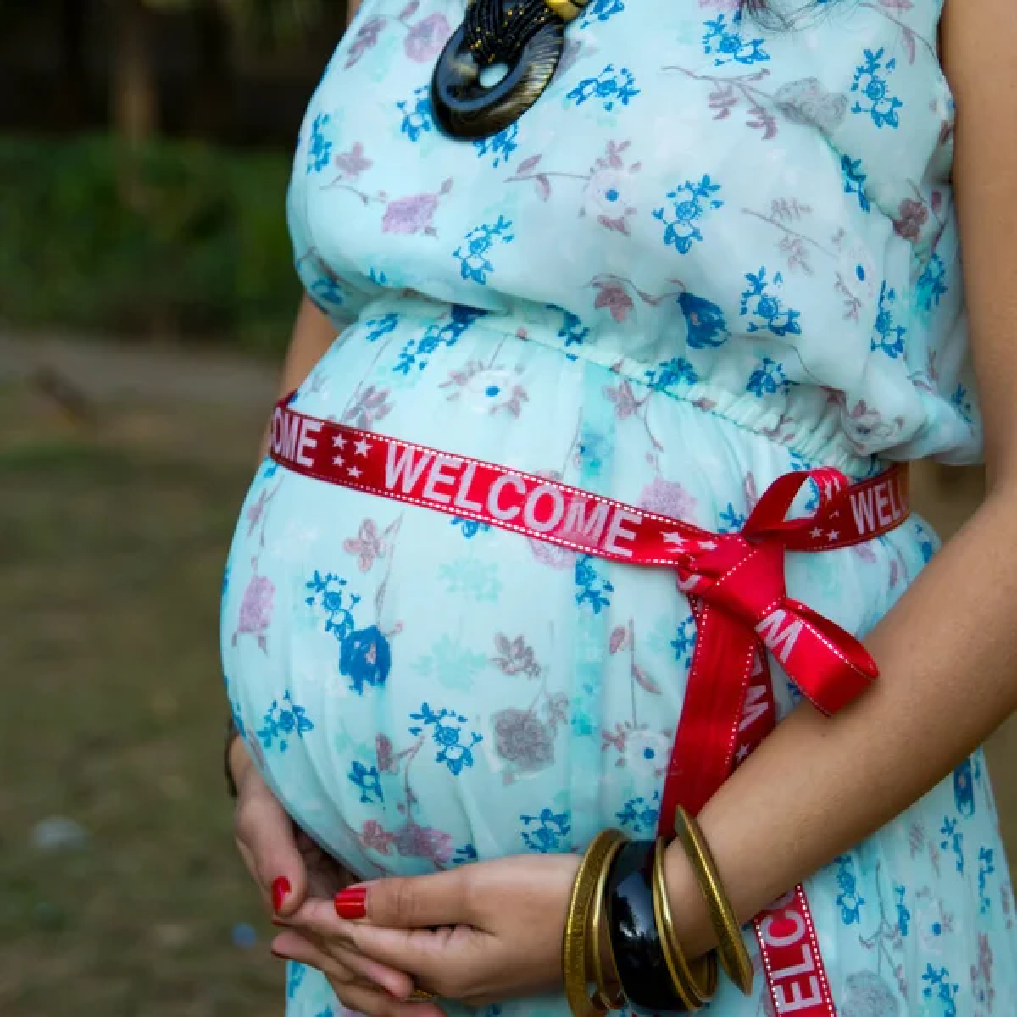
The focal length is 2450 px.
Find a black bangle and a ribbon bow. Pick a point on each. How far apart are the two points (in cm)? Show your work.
Black bangle: at (638, 933), depth ≈ 93.5 cm
Ribbon bow: at (753, 631), depth ≈ 97.2 cm
Gap in the image plane ≈ 12.3 cm
Depth gap = 97.2 − 93.5 = 3.7 cm
Straight-line distance = √(gap in the image plane² + depth gap²) = √(12.3² + 3.7²) = 12.8 cm
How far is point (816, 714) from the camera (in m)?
0.95
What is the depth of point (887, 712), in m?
0.94
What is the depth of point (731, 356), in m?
0.99
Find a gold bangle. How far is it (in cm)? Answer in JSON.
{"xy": [716, 902], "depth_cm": 92.6}
